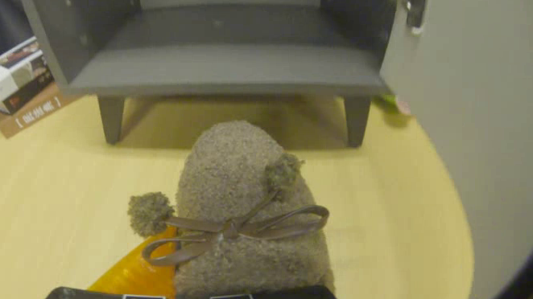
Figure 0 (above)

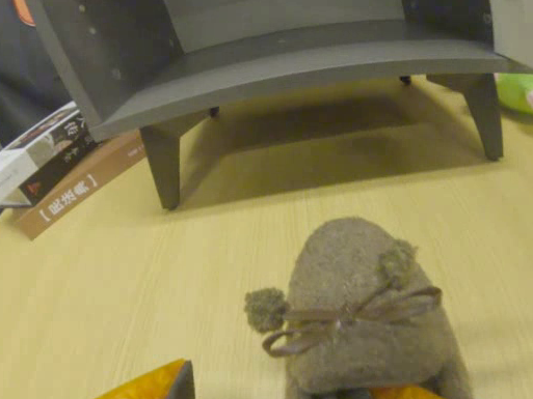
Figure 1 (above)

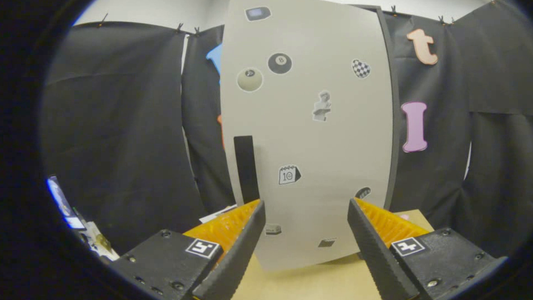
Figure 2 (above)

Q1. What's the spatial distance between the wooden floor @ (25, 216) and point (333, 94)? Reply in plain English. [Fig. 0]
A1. The distance of the wooden floor @ (25, 216) from point (333, 94) is about 399 mm.

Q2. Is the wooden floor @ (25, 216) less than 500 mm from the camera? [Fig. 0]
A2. yes

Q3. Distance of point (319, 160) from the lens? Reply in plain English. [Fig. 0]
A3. The camera depth at point (319, 160) is 350 mm.

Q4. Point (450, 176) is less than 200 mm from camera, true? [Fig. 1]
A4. no

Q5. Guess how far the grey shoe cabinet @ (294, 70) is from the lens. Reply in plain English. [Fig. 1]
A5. Seen from the camera, the grey shoe cabinet @ (294, 70) lies at a depth of 232 mm.

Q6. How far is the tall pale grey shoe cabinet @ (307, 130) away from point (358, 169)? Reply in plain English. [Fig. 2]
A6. A straight line from the tall pale grey shoe cabinet @ (307, 130) to point (358, 169) would be 153 mm long.

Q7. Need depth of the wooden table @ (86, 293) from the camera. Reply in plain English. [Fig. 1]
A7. The wooden table @ (86, 293) appears at a camera distance of 276 mm.

